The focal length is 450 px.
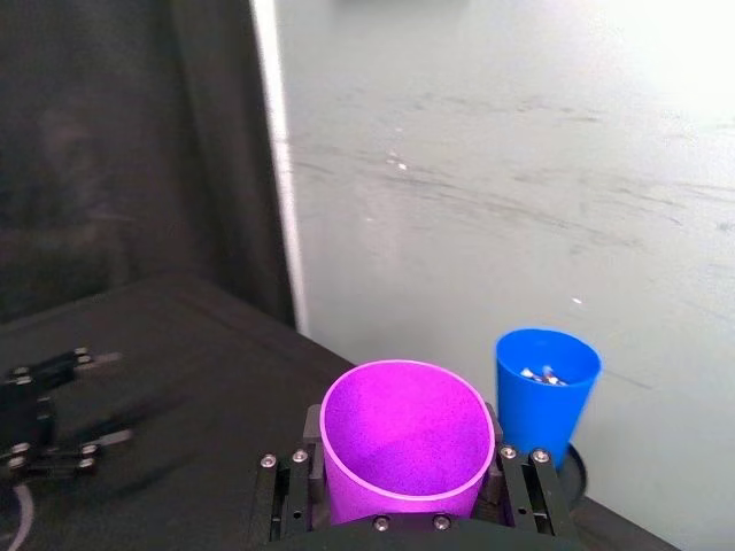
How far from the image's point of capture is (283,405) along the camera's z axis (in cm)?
50.3

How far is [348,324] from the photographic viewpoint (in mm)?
1021

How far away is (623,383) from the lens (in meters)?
0.603

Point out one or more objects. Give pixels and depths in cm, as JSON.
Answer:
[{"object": "purple cup", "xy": [409, 442], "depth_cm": 16.9}, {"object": "blue cup", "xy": [544, 389], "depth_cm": 26.1}]

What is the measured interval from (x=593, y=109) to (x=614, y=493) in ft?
1.812

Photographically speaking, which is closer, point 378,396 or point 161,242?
point 378,396

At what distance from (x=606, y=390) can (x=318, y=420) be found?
0.597 m

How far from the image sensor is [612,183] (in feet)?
1.739

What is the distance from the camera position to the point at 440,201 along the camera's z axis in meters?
0.722

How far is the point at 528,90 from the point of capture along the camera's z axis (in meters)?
0.565

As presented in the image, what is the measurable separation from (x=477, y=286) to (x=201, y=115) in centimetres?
57.5

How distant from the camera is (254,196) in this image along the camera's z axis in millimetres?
953

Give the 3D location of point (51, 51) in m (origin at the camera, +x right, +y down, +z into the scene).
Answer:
(-0.443, -0.316, 0.629)

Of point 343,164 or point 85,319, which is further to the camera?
point 343,164

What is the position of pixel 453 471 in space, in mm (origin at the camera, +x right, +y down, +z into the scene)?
(31, 69, 160)

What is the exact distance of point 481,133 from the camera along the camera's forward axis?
632 millimetres

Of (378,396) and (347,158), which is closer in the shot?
(378,396)

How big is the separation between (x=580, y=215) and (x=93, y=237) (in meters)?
0.744
